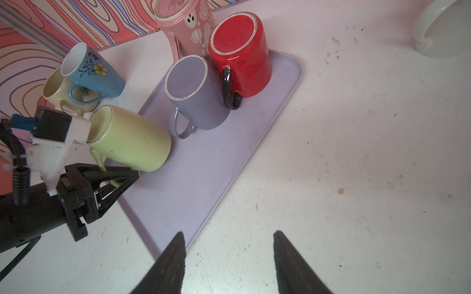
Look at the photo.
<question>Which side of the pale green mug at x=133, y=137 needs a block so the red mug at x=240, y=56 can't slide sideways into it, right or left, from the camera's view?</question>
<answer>right</answer>
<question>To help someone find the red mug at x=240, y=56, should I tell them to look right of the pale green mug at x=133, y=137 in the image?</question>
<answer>yes</answer>
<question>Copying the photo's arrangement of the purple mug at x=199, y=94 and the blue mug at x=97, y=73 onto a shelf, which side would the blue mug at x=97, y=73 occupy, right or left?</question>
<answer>left</answer>
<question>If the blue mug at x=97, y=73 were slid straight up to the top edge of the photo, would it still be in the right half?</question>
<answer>no</answer>
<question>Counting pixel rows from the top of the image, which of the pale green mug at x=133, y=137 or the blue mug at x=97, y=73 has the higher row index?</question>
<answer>the pale green mug</answer>
